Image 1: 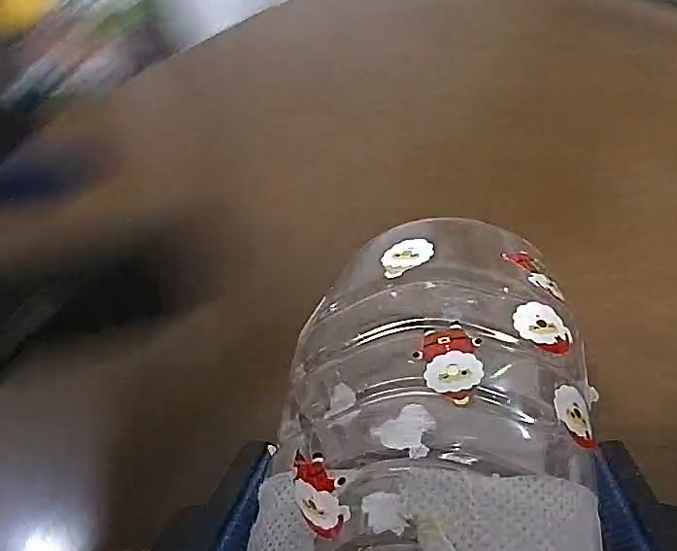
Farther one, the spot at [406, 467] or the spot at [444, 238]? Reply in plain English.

From the camera's viewpoint, the farther of the spot at [406, 467] and the spot at [444, 238] is the spot at [444, 238].

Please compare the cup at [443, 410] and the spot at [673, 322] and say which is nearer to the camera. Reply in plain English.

Looking at the cup at [443, 410] and the spot at [673, 322], what sits nearer the lens is the cup at [443, 410].

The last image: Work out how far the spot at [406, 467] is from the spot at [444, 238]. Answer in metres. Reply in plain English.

The spot at [444, 238] lies at a distance from the spot at [406, 467] of about 0.057m.

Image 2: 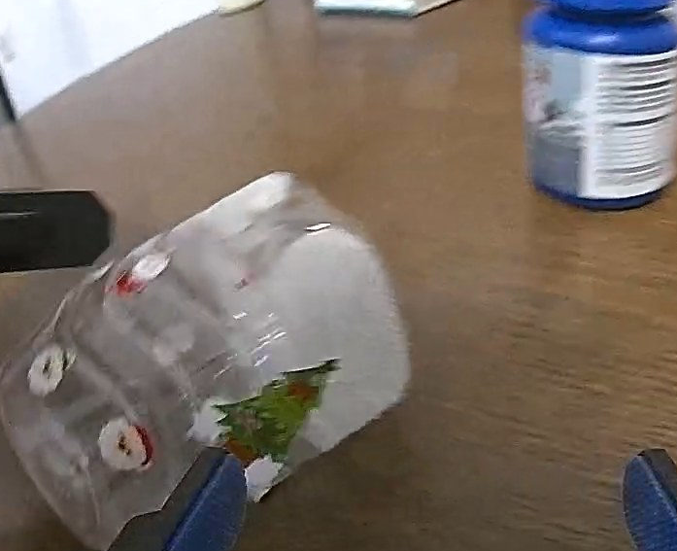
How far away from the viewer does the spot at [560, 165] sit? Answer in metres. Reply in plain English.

Relative to the camera, the spot at [560, 165] sits at a depth of 0.216m.

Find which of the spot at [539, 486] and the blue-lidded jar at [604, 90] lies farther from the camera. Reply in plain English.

Of the spot at [539, 486] and the blue-lidded jar at [604, 90], the one farther from the camera is the blue-lidded jar at [604, 90].

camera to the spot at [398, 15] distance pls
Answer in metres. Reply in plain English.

The spot at [398, 15] lies at roughly 0.508m from the camera.

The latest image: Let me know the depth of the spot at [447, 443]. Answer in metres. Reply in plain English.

The distance from the camera to the spot at [447, 443] is 0.152m.

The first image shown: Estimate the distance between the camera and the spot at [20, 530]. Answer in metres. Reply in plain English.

As far as I can tell, the spot at [20, 530] is 0.159m from the camera.

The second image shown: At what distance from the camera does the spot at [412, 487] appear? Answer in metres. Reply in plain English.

The distance from the camera to the spot at [412, 487] is 0.144m.

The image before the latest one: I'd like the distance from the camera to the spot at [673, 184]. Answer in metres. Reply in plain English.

The image puts the spot at [673, 184] at a depth of 0.209m.

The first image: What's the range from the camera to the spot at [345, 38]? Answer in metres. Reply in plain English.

The spot at [345, 38] appears at a camera distance of 0.392m.

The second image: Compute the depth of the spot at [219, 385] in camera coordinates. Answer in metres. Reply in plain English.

From where the picture was taken, the spot at [219, 385] is about 0.125m away.

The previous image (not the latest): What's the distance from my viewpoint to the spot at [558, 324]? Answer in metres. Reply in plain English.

The distance from the camera to the spot at [558, 324] comes out to 0.110m.

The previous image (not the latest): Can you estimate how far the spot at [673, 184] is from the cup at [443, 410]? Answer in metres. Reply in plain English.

distance from the cup at [443, 410] to the spot at [673, 184] is roughly 0.175m

